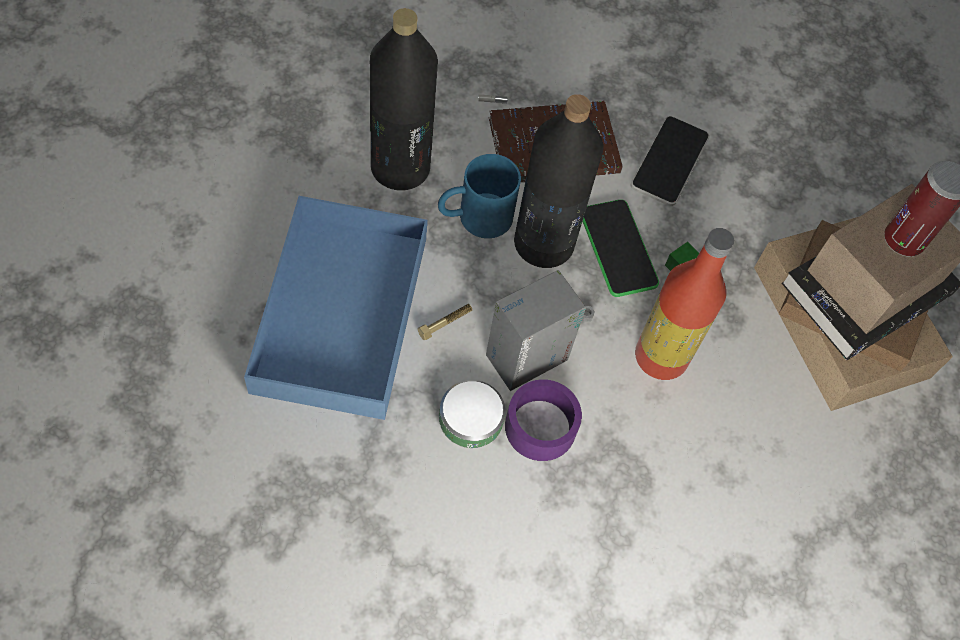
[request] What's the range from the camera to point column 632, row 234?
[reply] Roughly 1.63 m
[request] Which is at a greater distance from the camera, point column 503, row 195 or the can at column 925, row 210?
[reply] Point column 503, row 195
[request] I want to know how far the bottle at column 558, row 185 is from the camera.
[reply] Roughly 1.42 m
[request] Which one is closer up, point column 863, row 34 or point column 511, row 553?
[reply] Point column 511, row 553
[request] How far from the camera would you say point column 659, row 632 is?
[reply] Roughly 1.37 m
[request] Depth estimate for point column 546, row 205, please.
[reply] Roughly 1.47 m
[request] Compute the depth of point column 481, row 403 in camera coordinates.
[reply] Roughly 1.46 m
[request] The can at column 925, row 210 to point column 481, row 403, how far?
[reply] Roughly 0.58 m
